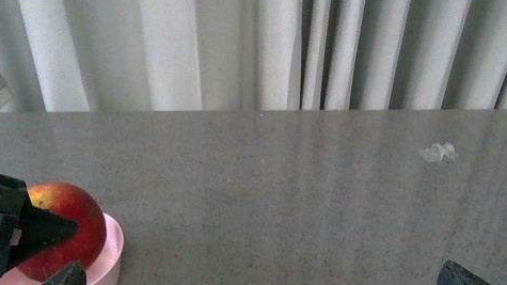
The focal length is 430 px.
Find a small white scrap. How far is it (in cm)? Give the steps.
Pixel: (433, 154)
Endpoints: (418, 152), (455, 152)
Apparent size = 455 - 418 = 37 px
Actual size ≈ 5.2 cm
Distance from the camera = focal length · actual size / apparent size = 430 · 5.2 / 37 = 60.4 cm
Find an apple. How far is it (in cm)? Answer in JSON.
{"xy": [66, 200], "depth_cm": 34.8}
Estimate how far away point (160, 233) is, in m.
0.460
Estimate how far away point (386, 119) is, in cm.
70.3
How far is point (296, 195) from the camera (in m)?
0.516
